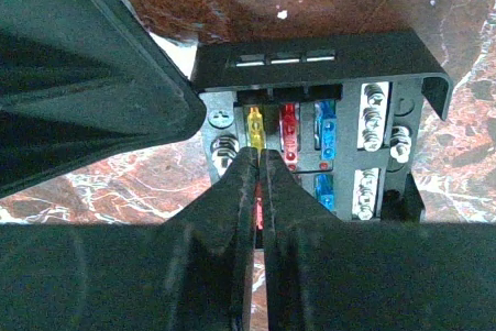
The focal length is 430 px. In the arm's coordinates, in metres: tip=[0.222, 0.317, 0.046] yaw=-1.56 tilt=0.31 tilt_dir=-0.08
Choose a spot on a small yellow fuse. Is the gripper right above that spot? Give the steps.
Small yellow fuse: pixel (255, 127)
Where the gripper would land: (246, 135)
Gap right in the picture ≈ 0.004 m
Gap up in the picture ≈ 0.008 m
Picture right, in the arm's axes = (cos(yaw), sin(yaw)) = (cos(-1.56), sin(-1.56)) = (0.011, -1.000)
Picture up, in the arm's axes = (-sin(yaw), cos(yaw)) = (1.000, 0.011)
Move = gap right · picture right + gap up · picture up = 0.004 · (0.011, -1.000) + 0.008 · (1.000, 0.011) = (0.008, -0.004) m
Goal = tip + move = (0.222, 0.317) + (0.008, -0.004) = (0.230, 0.313) m
Length of the move = √(0.008² + (-0.004)²) = 0.009 m
Lined up (within 0.02 m)? 0.009 < 0.02, so yes
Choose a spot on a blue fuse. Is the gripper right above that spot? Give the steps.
Blue fuse: pixel (327, 121)
Where the gripper would land: (246, 135)
Gap right in the picture ≈ 0.028 m
Gap up in the picture ≈ 0.011 m
Picture right, in the arm's axes = (cos(yaw), sin(yaw)) = (cos(-1.56), sin(-1.56)) = (0.011, -1.000)
Picture up, in the arm's axes = (-sin(yaw), cos(yaw)) = (1.000, 0.011)
Move = gap right · picture right + gap up · picture up = 0.028 · (0.011, -1.000) + 0.011 · (1.000, 0.011) = (0.011, -0.028) m
Goal = tip + move = (0.222, 0.317) + (0.011, -0.028) = (0.233, 0.289) m
Length of the move = √(0.011² + (-0.028)²) = 0.030 m
Lined up (within 0.02 m)? 0.030 ≥ 0.02, so no
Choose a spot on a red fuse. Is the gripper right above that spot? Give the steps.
Red fuse: pixel (289, 112)
Where the gripper would land: (246, 135)
Gap right in the picture ≈ 0.016 m
Gap up in the picture ≈ 0.011 m
Picture right, in the arm's axes = (cos(yaw), sin(yaw)) = (cos(-1.56), sin(-1.56)) = (0.011, -1.000)
Picture up, in the arm's axes = (-sin(yaw), cos(yaw)) = (1.000, 0.011)
Move = gap right · picture right + gap up · picture up = 0.016 · (0.011, -1.000) + 0.011 · (1.000, 0.011) = (0.011, -0.016) m
Goal = tip + move = (0.222, 0.317) + (0.011, -0.016) = (0.233, 0.301) m
Length of the move = √(0.011² + (-0.016)²) = 0.019 m
Lined up (within 0.02 m)? 0.019 < 0.02, so yes
